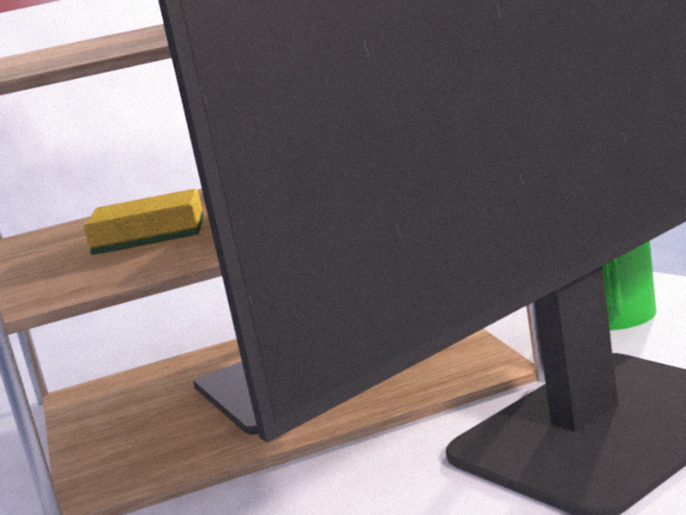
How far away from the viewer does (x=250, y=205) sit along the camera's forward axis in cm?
59.8

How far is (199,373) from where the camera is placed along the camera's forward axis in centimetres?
108.7

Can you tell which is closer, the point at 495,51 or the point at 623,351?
the point at 495,51

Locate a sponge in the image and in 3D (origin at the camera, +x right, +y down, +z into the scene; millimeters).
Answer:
(144,221), at (-176, -31, 925)

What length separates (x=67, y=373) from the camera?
1.184m

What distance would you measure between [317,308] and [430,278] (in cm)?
9.3

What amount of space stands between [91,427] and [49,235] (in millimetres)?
194

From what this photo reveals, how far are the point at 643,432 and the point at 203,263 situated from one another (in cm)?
37.0

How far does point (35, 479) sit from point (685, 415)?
1.682 ft

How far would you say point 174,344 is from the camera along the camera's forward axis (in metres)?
1.209

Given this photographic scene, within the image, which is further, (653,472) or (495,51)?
(653,472)

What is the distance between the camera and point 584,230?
30.98 inches

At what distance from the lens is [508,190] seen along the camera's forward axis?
2.394 ft

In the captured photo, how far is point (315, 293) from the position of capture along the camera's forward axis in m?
0.636

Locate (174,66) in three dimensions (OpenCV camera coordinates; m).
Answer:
(-0.091, -0.103, 0.565)

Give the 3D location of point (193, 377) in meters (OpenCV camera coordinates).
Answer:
(-0.155, 0.124, 1.081)

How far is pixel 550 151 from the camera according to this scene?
2.468ft

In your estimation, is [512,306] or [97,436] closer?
[512,306]
